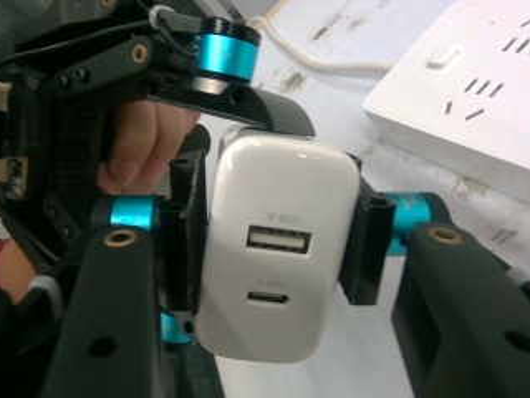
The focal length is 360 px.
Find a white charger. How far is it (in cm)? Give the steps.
Location: (280, 249)
Endpoints: (261, 360), (293, 137)
Span in pixels = sqrt((293 - 261)**2 + (360 - 137)**2) = 225 px
Actual span ~ 6.0 cm
Distance = focal length * actual span / span in pixels = 360 * 6.0 / 225 = 9.6 cm
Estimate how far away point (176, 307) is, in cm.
9.4
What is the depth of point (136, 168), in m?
0.16
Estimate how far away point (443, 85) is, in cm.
18.1
